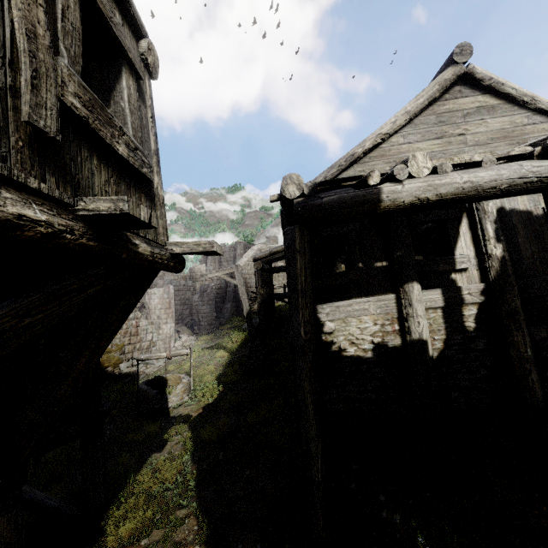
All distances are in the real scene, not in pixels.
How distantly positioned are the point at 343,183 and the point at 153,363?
15284 mm

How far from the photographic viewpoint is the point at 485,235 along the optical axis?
636 centimetres

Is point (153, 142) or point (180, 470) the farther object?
point (180, 470)

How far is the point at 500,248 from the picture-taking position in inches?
245

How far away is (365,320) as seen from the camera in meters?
6.56

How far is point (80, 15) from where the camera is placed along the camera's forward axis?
2188 mm

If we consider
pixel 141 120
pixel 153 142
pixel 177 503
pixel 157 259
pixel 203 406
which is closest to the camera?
pixel 157 259

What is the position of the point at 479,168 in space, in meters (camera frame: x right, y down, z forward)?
(3.56, -1.83, 4.75)

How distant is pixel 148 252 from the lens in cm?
281

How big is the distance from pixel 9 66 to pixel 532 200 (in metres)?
9.27

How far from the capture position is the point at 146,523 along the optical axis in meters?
5.08

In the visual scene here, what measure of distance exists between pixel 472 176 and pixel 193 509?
7.71 metres

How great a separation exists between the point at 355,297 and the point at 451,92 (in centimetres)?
565

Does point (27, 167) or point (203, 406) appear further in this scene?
point (203, 406)

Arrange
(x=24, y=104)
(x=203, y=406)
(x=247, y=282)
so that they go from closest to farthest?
(x=24, y=104) < (x=203, y=406) < (x=247, y=282)

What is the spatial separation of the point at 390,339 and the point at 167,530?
5.78 metres

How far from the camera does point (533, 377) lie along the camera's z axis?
5.86 m

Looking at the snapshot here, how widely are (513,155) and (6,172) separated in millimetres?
6746

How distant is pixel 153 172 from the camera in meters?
3.45

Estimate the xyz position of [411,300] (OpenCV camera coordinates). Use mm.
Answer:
(3109, 610, 6199)

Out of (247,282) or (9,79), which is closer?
(9,79)

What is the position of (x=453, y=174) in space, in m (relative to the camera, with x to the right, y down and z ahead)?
(3.05, -1.70, 4.66)

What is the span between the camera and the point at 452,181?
4.56 metres
